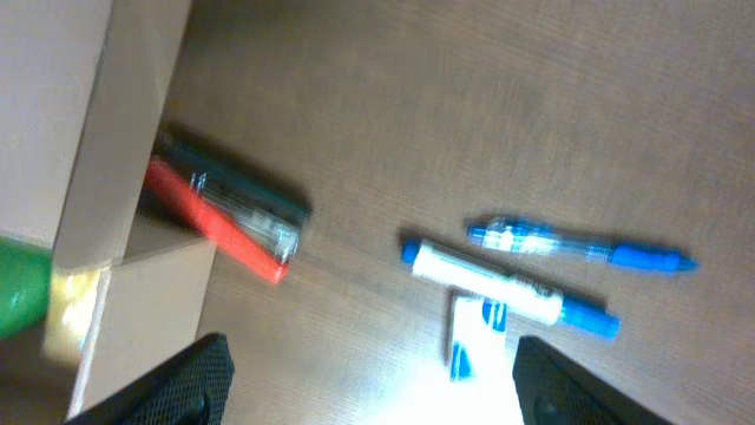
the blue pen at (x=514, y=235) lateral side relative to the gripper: Right.
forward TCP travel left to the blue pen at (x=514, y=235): 5.3 inches.
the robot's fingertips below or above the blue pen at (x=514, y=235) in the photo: Below.
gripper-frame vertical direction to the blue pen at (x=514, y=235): Down.
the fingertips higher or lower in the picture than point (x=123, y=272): Lower.
